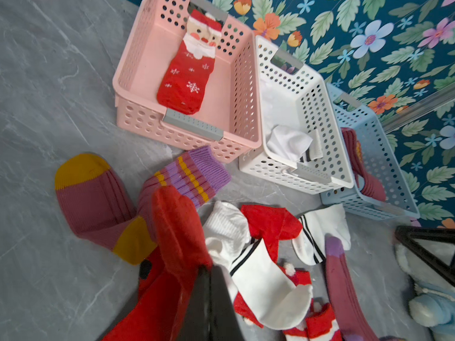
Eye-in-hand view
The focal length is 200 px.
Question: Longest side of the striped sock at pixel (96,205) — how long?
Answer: approximately 5 inches

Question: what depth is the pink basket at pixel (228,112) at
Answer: approximately 16 inches

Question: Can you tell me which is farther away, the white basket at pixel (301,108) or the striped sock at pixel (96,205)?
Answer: the white basket

